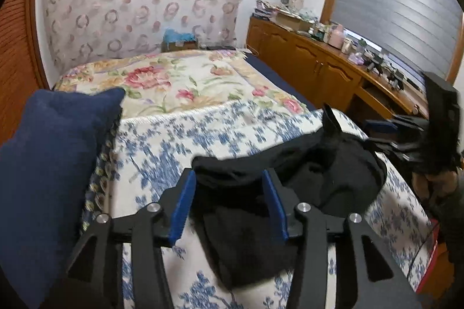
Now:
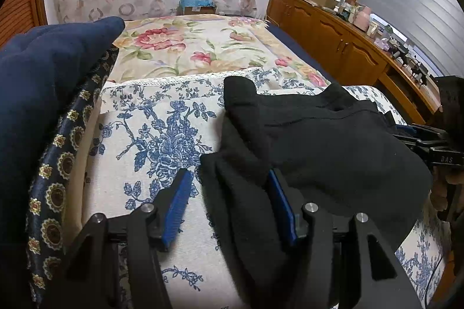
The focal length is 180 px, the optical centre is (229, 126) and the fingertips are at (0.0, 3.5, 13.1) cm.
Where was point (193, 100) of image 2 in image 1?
[178, 138]
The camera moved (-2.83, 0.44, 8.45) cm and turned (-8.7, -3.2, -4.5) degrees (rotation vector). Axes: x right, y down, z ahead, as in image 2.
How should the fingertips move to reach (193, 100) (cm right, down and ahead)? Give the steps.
Match in image 1: (178, 138)
Lens distortion: small
Without the rotation = (178, 138) rotated by (8.7, 3.2, 4.5) degrees = (189, 107)
Parallax in y = 107 - 100 = 7 px, too small to triangulate
Depth by eye: about 17.4 cm
Right of the camera = (x - centre x) * depth / focal length = (193 - 229) * 17.4 / 180 = -3.5 cm
Down from the camera = (y - centre y) * depth / focal length = (100 - 126) * 17.4 / 180 = -2.5 cm
Offset = (right, down, depth) - fingertips = (-3.5, -2.5, 17.4) - (0.0, 3.5, 13.1) = (-3.5, -6.0, 4.3) cm
Would the fingertips close on that exact spot? no
